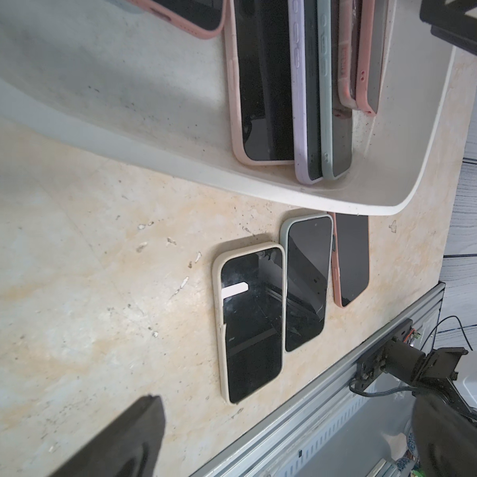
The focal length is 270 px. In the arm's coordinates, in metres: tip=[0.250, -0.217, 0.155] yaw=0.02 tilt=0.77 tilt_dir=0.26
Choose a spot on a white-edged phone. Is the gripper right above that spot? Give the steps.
White-edged phone: pixel (251, 269)
Spot straight below the gripper: (145, 281)
Gap right in the image: about 0.086 m
Gap up in the image: about -0.010 m, ignoring height (the point only appears above the landing spot because of the viewpoint)
Image right, in the arm's axes = (cos(yaw), sin(yaw)) = (cos(0.02), sin(0.02)) = (1.000, 0.020)
Image up, in the arm's axes = (-sin(yaw), cos(yaw)) = (-0.020, 1.000)
Move = gap right * image right + gap up * image up = 0.086 * (1.000, 0.020) + (-0.010) * (-0.020, 1.000) = (0.086, -0.008) m
Goal = tip + move = (0.250, -0.217) + (0.086, -0.008) = (0.336, -0.225) m
Length of the move = sqrt(0.086^2 + (-0.008)^2) = 0.086 m
Lined up (within 0.02 m)? 0.086 >= 0.02, so no
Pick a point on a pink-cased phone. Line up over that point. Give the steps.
Pink-cased phone: pixel (200, 32)
Spot straight below the gripper: (145, 281)
Gap right in the image: about 0.047 m
Gap up in the image: about 0.149 m
Image right, in the arm's axes = (cos(yaw), sin(yaw)) = (cos(0.02), sin(0.02)) = (1.000, 0.020)
Image up, in the arm's axes = (-sin(yaw), cos(yaw)) = (-0.020, 1.000)
Move = gap right * image right + gap up * image up = 0.047 * (1.000, 0.020) + 0.149 * (-0.020, 1.000) = (0.044, 0.150) m
Goal = tip + move = (0.250, -0.217) + (0.044, 0.150) = (0.294, -0.067) m
Length of the move = sqrt(0.044^2 + 0.150^2) = 0.156 m
Lined up already (within 0.02 m)? 0.156 >= 0.02, so no
